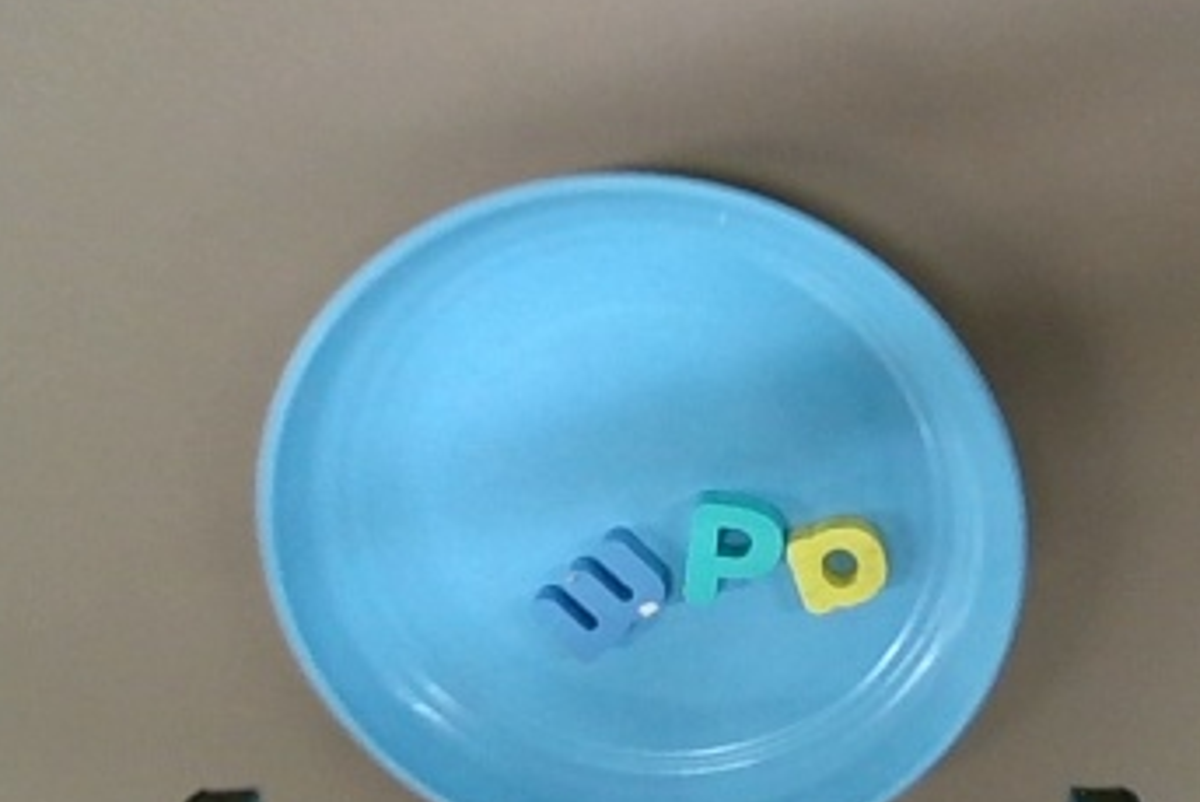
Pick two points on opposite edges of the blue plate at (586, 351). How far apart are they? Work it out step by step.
Actual size ~ 19.7 cm
Edge pixels: (260, 521), (1023, 521)
Size in pixels = 1023 - 260 = 763 px
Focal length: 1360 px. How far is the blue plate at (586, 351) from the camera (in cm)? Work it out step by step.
Depth = focal length * actual size / size in pixels = 1360 * 19.7 / 763 = 35.1 cm
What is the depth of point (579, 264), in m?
0.344
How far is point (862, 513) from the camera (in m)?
0.361
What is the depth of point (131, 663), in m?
0.397
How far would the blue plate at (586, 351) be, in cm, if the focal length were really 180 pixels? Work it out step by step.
Depth = focal length * actual size / size in pixels = 180 * 19.7 / 763 = 4.6 cm
